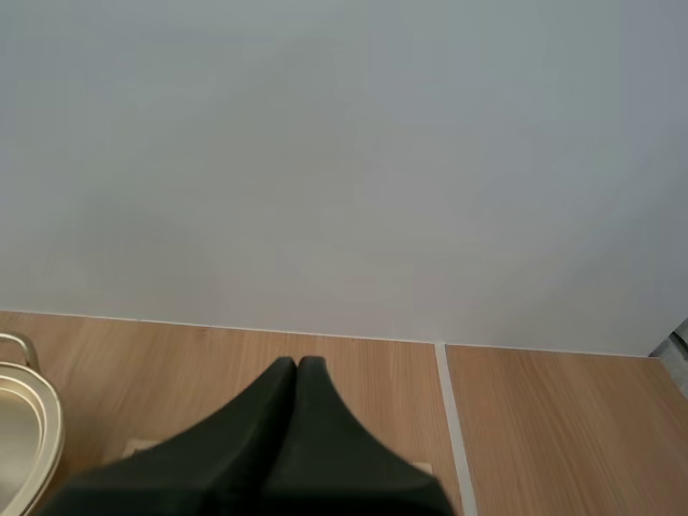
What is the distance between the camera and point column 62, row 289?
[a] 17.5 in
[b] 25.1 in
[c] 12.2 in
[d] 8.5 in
[a]
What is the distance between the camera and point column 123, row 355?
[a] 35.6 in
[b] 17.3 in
[b]
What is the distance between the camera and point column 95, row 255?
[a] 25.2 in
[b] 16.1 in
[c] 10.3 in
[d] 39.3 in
[b]
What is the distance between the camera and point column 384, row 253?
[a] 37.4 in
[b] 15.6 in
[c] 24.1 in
[b]
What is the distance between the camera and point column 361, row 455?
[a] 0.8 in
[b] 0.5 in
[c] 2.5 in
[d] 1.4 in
[c]
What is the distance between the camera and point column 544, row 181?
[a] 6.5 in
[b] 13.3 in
[b]
